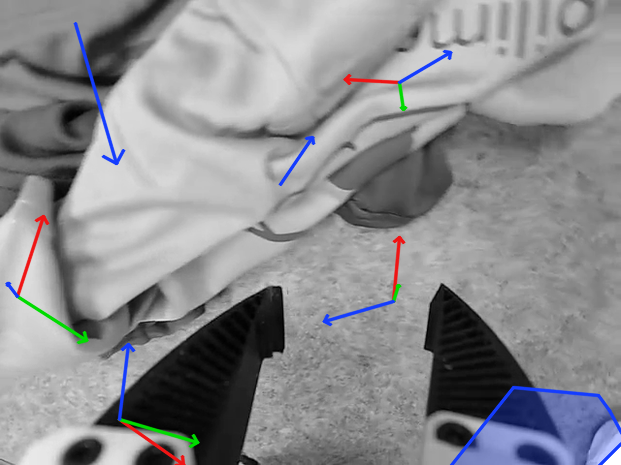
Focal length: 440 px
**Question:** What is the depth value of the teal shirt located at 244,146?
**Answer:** 147 millimeters

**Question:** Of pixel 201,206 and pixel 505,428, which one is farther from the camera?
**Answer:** pixel 201,206

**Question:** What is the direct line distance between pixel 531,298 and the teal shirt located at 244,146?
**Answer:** 182 millimeters

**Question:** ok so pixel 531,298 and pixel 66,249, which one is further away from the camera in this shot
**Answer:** pixel 531,298

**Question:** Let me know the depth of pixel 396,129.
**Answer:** 169 millimeters

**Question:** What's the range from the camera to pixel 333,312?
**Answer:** 241 millimeters

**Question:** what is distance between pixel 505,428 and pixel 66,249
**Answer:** 138 millimeters

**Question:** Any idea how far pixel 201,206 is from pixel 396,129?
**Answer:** 79 millimeters

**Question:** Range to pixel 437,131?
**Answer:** 176 millimeters

